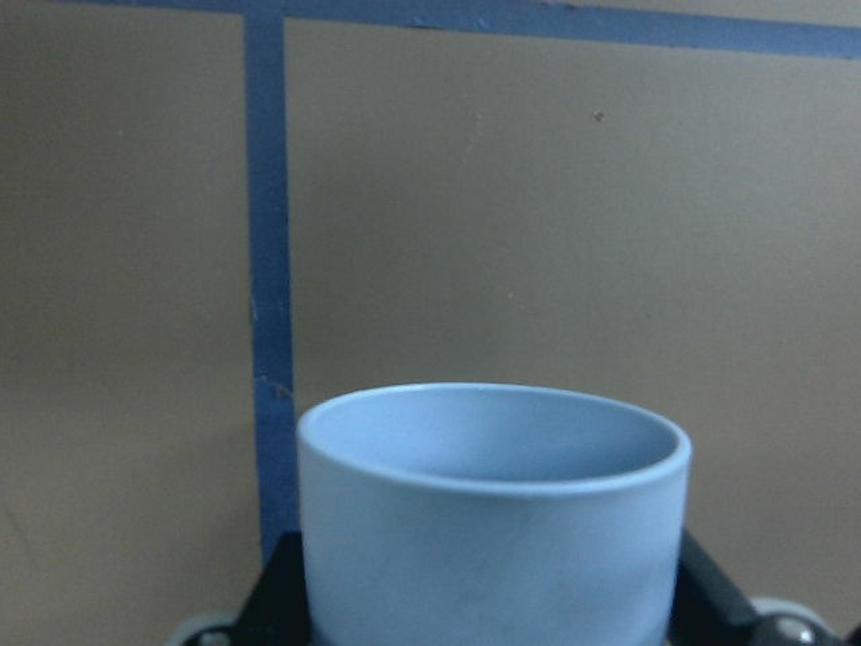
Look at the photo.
Going by the picture from the wrist, should the gripper shift up or shift down to point at the cup at pixel (479, 514)?

In image space, the end effector points at the cup at pixel (479, 514) after moving up.

how far left or right do the fingers have to go to be in line with the cup at pixel (479, 514)

Measured sideways from the fingers, the position of the cup at pixel (479, 514) is 4 mm to the left.

